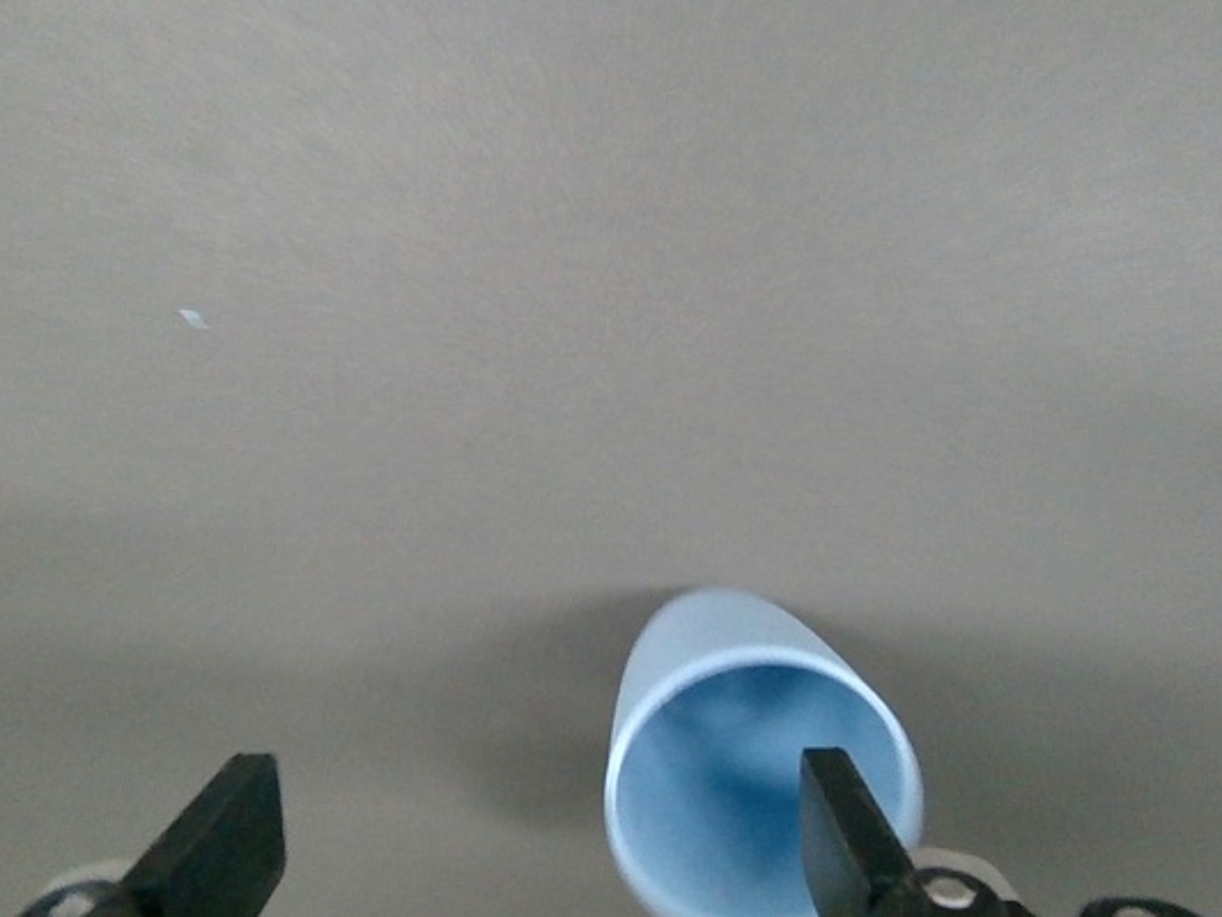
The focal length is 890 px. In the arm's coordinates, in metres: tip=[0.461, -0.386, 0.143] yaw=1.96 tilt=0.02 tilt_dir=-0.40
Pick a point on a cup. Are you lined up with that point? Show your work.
Cup: pixel (733, 690)
Going straight down, the gripper lands at: (576, 603)
Gap right in the picture: about 0.054 m
Gap up in the picture: about -0.029 m
Picture right, in the arm's axes = (cos(yaw), sin(yaw)) = (cos(1.96), sin(1.96)) = (-0.379, 0.925)
Picture up, in the arm's axes = (-sin(yaw), cos(yaw)) = (-0.925, -0.379)
Move = gap right * picture right + gap up * picture up = 0.054 * (-0.379, 0.925) + (-0.029) * (-0.925, -0.379) = (0.006, 0.061) m
New position = tip + move = (0.461, -0.386) + (0.006, 0.061) = (0.467, -0.325) m
Length of the move = sqrt(0.006^2 + 0.061^2) = 0.061 m
Lined up (within 0.02 m)? 0.061 >= 0.02, so no
